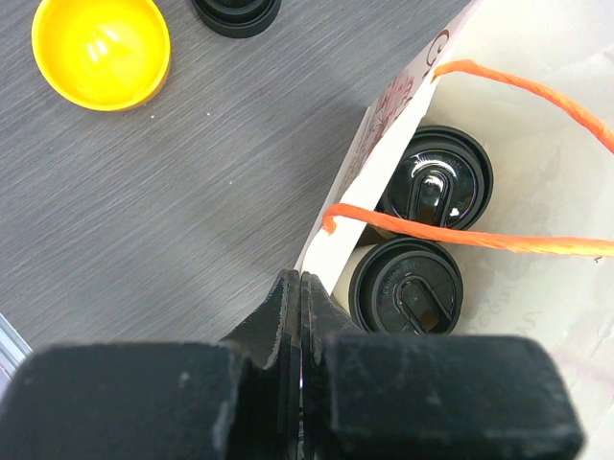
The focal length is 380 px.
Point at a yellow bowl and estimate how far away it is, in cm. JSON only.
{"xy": [101, 50], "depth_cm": 34.7}
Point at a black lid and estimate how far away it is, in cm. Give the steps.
Pixel: (406, 287)
Opposite edges: (351, 281), (462, 288)
Apparent size = √((462 - 351)² + (288 - 281)²) = 111 px
Actual size ≈ 8.1 cm
Depth = focal length · actual size / apparent size = 380 · 8.1 / 111 = 27.7 cm
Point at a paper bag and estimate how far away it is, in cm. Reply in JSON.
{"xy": [553, 191], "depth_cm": 24.3}
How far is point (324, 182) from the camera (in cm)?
40.0
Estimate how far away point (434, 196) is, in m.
0.264
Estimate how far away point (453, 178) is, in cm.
25.9
